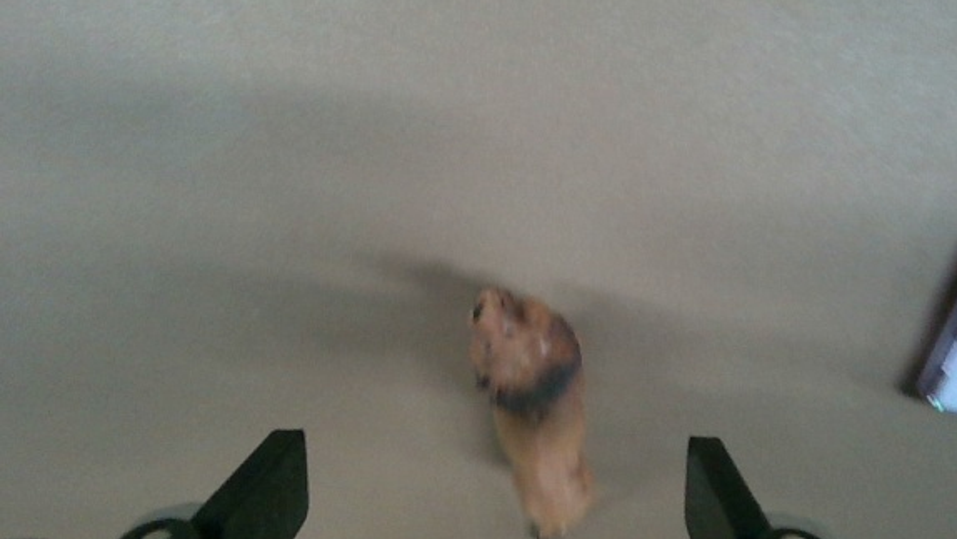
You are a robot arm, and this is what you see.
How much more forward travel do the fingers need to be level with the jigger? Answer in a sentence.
I can't find the jigger in this picture.
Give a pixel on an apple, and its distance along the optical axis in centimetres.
This image doesn't seem to have an apple in it.
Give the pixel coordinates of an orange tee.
This image doesn't seem to have an orange tee in it.
